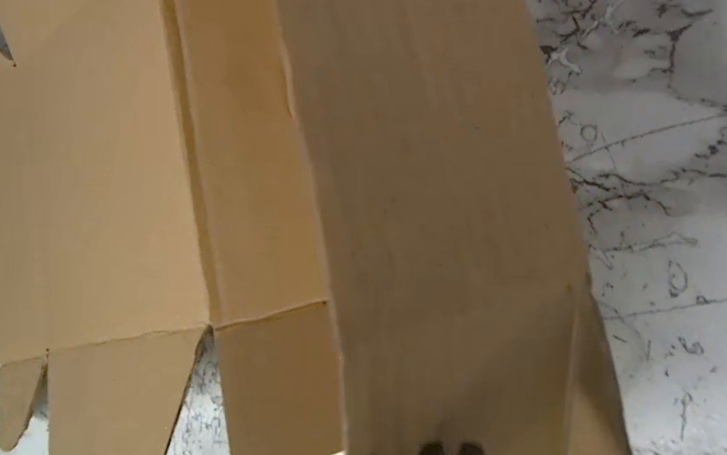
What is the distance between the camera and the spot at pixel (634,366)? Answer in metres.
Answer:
About 0.186 m from the camera.
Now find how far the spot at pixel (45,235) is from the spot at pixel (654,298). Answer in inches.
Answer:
Around 11.3 in.
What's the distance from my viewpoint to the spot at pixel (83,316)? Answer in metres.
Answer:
Looks like 0.308 m.
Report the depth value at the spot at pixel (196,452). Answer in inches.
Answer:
It's about 11.7 in away.
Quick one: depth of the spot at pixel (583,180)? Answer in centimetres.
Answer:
Depth: 19.0 cm.
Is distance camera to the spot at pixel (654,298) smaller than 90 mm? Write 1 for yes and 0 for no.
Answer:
0
